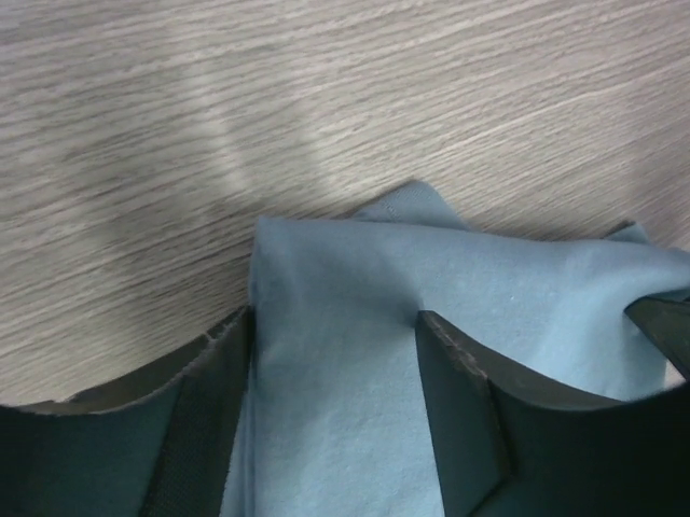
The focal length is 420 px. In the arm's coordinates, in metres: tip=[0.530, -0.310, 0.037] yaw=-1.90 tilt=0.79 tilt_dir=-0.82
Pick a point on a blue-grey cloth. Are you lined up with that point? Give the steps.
Blue-grey cloth: pixel (334, 441)
Going straight down, the gripper lands at: (332, 310)
Gap right in the picture ≈ 0.001 m
Gap up in the picture ≈ -0.053 m
Picture right, in the arm's axes = (cos(yaw), sin(yaw)) = (cos(-1.90), sin(-1.90)) = (-0.323, -0.946)
Picture up, in the arm's axes = (-sin(yaw), cos(yaw)) = (0.946, -0.323)
Move = gap right × picture right + gap up × picture up = 0.001 × (-0.323, -0.946) + (-0.053) × (0.946, -0.323) = (-0.050, 0.016) m
New position = tip + move = (0.530, -0.310) + (-0.050, 0.016) = (0.480, -0.294) m
Distance to move = √((-0.050)² + 0.016²) = 0.052 m
Lined up (within 0.02 m)? 0.052 ≥ 0.02, so no
